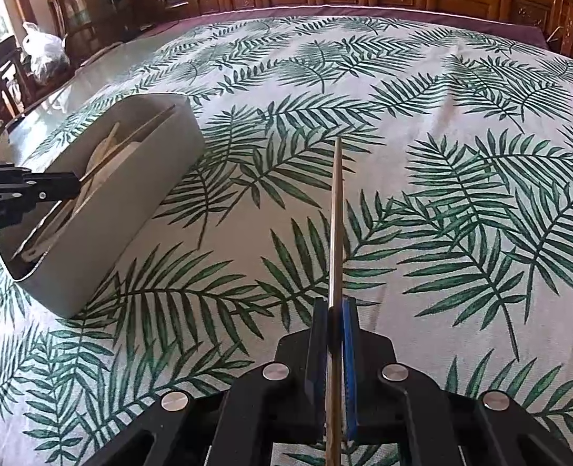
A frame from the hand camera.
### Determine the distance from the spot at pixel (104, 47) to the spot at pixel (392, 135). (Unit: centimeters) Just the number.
187.0

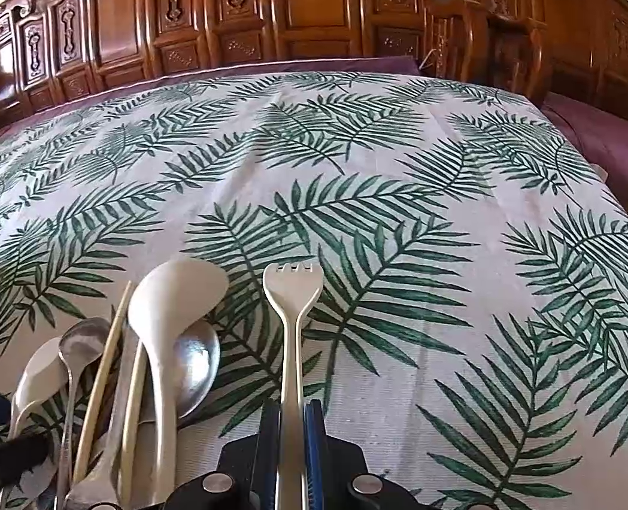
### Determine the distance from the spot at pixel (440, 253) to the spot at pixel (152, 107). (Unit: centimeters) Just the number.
44.4

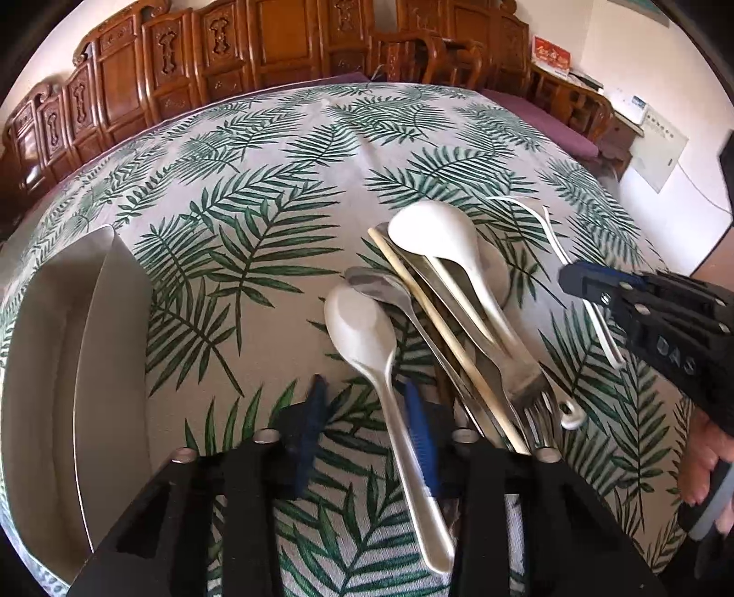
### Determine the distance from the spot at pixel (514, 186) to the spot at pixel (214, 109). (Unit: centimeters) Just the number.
49.6

